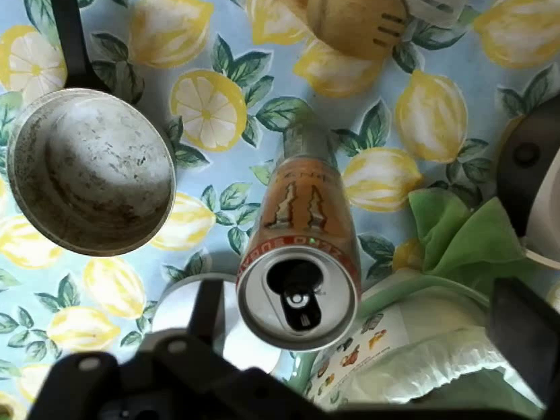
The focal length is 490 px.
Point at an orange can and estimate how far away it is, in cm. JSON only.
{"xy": [298, 283], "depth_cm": 22.0}
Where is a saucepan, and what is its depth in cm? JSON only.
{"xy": [89, 155], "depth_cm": 51.6}
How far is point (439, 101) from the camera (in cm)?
47.4
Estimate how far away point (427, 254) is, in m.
0.506
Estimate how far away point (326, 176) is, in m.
0.312
